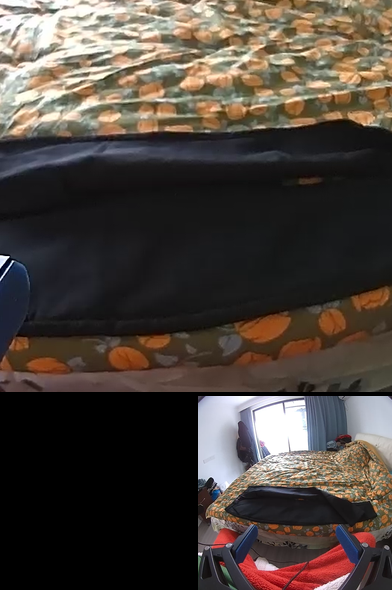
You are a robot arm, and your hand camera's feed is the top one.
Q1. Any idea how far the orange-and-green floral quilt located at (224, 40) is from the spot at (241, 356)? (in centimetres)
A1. 80.3 centimeters

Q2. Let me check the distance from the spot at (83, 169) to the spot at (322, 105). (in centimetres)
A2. 43.9 centimeters

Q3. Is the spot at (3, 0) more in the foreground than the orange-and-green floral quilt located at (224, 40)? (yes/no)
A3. no

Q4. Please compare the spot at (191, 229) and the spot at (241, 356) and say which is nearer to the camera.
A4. the spot at (241, 356)

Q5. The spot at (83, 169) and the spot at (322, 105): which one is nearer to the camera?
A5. the spot at (83, 169)

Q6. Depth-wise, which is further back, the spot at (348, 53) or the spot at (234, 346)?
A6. the spot at (348, 53)

